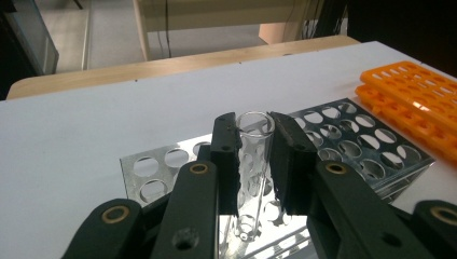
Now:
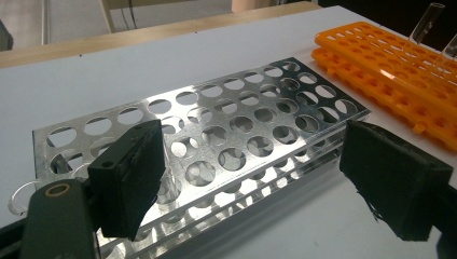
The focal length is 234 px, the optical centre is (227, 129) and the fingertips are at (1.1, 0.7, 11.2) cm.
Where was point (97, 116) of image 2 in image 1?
[175, 147]
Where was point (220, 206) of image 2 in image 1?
[283, 248]
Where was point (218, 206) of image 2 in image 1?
[281, 249]
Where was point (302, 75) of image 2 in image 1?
[359, 117]
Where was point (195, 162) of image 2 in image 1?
[271, 201]
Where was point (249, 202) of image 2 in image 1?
[306, 243]
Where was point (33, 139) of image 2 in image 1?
[122, 167]
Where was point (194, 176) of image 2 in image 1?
[271, 216]
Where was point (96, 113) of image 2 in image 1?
[174, 145]
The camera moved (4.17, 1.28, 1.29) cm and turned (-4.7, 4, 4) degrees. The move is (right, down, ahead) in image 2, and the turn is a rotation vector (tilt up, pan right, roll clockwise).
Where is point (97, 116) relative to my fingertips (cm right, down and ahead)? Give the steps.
Match in image 1: (175, 147)
Lens distortion: small
With the camera's turn undone = (175, 147) rotated by (4.7, -4, -4) degrees = (159, 132)
Parallax in x = 159 - 97 = 62 px
Pixels from centre = 159 - 227 = -68 px
Depth = (focal length * move right - pixels from centre * move ahead) / parallax = (234 * 4.17 - (-68) * 1.29) / 62 = (975.78 - (-87.72)) / 62 = 1063.5 / 62 = 17.2 cm
Right of the camera = (x - centre x) * depth / focal length = (97 - 227) * 17.2 / 234 = -9.6 cm
Down from the camera = (y - centre y) * depth / focal length = (116 - 129) * 17.2 / 234 = -1.0 cm
From the fingertips = (right, down, depth) - fingertips = (-9.6, -1.0, 17.2) - (1.1, 0.7, 11.2) = (-10.7, -1.7, 6.0) cm
Would closing now pinch that exact spot? no
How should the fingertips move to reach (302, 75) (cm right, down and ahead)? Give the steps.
Match in image 1: (359, 117)
Lens distortion: small
With the camera's turn undone = (359, 117) rotated by (4.7, -4, -4) degrees = (338, 90)
Parallax in x = 338 - 302 = 36 px
Pixels from centre = 338 - 227 = 111 px
Depth = (focal length * move right - pixels from centre * move ahead) / parallax = (234 * 4.17 - 111 * 1.29) / 36 = (975.78 - 143.19) / 36 = 832.59 / 36 = 23.1 cm
Right of the camera = (x - centre x) * depth / focal length = (302 - 227) * 23.1 / 234 = 7.4 cm
Down from the camera = (y - centre y) * depth / focal length = (75 - 129) * 23.1 / 234 = -5.3 cm
From the fingertips = (right, down, depth) - fingertips = (7.4, -5.3, 23.1) - (1.1, 0.7, 11.2) = (6.3, -6.0, 11.9) cm
Would closing now pinch that exact spot? no
